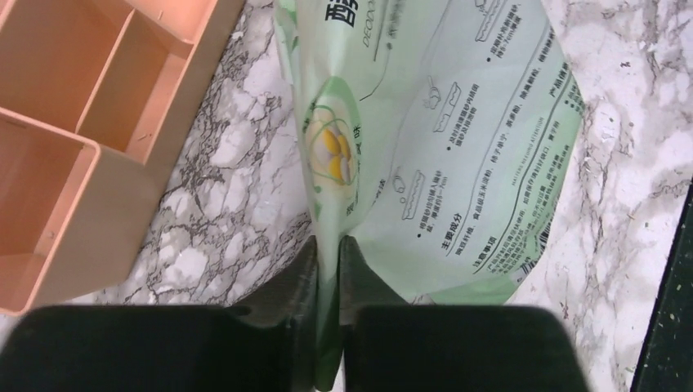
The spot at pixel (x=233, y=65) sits 26.2 cm from the camera.
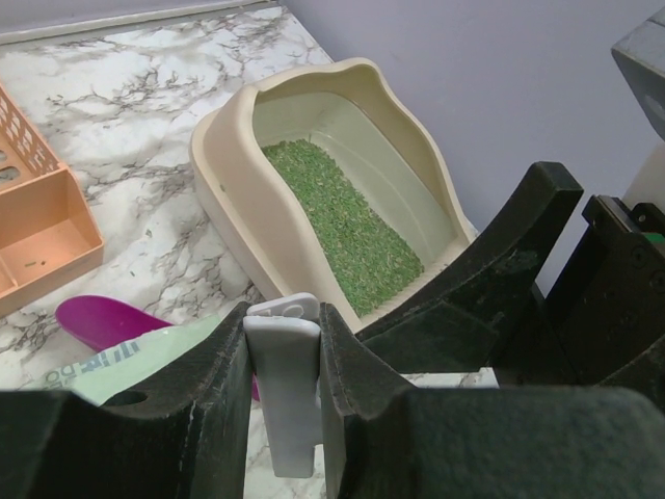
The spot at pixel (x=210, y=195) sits 47.7 cm from the camera.
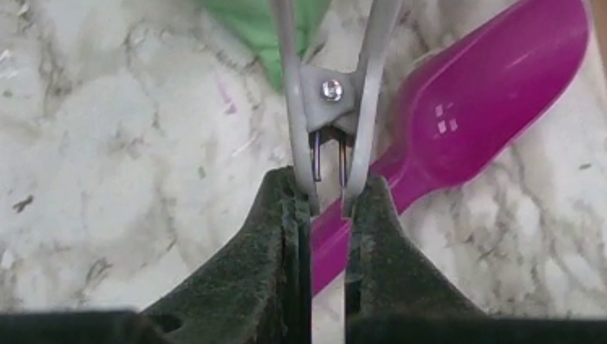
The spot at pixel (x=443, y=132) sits 35.1 cm from the camera.
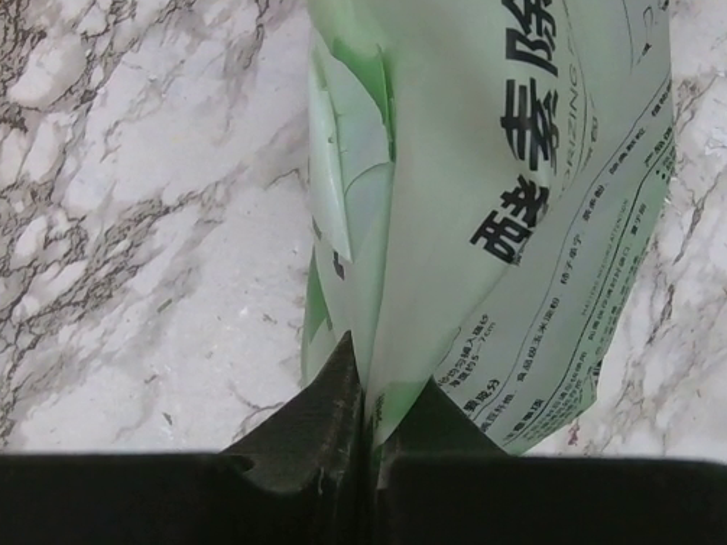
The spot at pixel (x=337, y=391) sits 10.5 cm from the camera.
